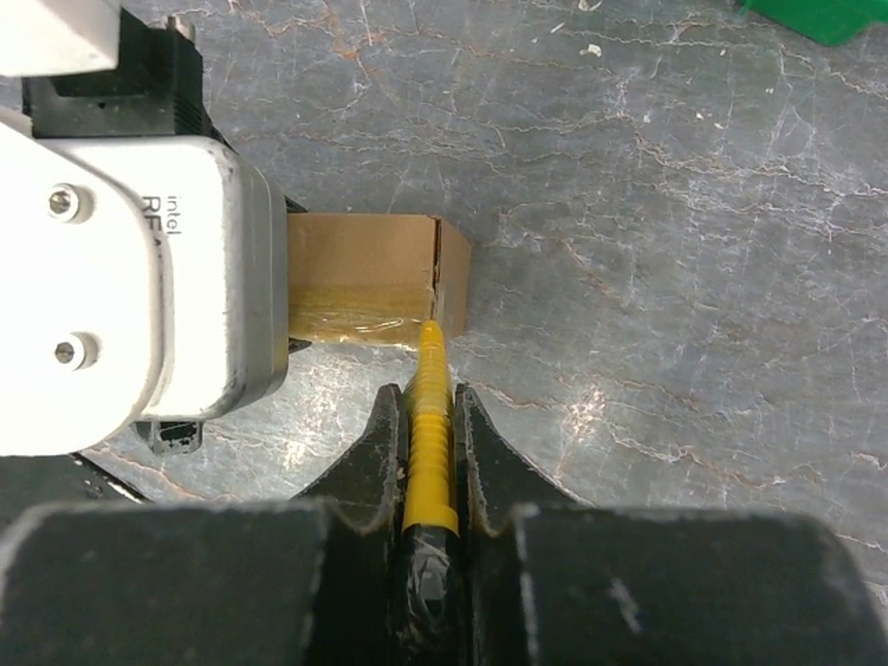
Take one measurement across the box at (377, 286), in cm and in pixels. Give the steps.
Actual size ~ 5.0 cm
Edge pixels: (376, 344), (380, 216)
Size in the image = sqrt((380 - 376)**2 + (344 - 216)**2) = 128 px
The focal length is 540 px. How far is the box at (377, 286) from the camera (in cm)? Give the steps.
Distance = focal length * actual size / size in the image = 540 * 5.0 / 128 = 21.1 cm
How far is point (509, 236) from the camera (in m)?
0.293
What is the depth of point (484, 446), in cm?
10.2
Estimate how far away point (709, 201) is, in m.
0.275
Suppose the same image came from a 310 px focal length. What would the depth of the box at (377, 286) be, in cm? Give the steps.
Distance = focal length * actual size / size in the image = 310 * 5.0 / 128 = 12.1 cm
